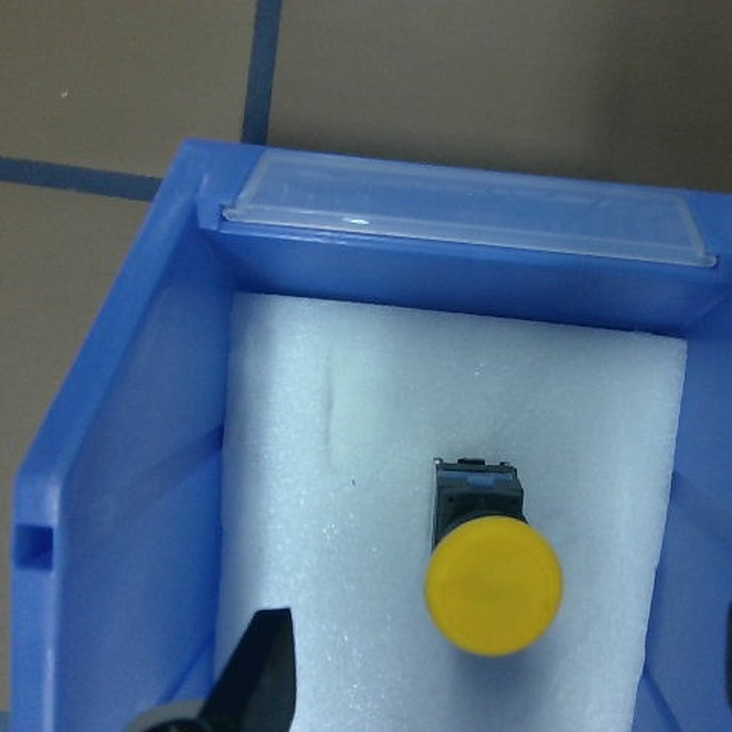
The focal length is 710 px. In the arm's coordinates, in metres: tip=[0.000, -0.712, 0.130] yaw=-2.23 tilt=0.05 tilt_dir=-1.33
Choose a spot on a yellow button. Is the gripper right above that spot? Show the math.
Yellow button: at (494, 583)
Spot straight below the gripper: (492, 572)
Error right in the picture ~ 0.001 m
Error up in the picture ~ -0.003 m
Picture right, in the arm's axes = (cos(yaw), sin(yaw)) = (cos(-2.23), sin(-2.23)) = (-0.612, -0.790)
Picture up, in the arm's axes = (-sin(yaw), cos(yaw)) = (0.790, -0.612)
Move = error right * picture right + error up * picture up = 0.001 * (-0.612, -0.790) + (-0.003) * (0.790, -0.612) = (-0.003, 0.001) m
Goal = tip + move = (0.000, -0.712) + (-0.003, 0.001) = (-0.003, -0.711) m
Distance to move = sqrt((-0.003)**2 + 0.001**2) = 0.003 m
Lined up (within 0.02 m)? 0.003 < 0.02, so yes
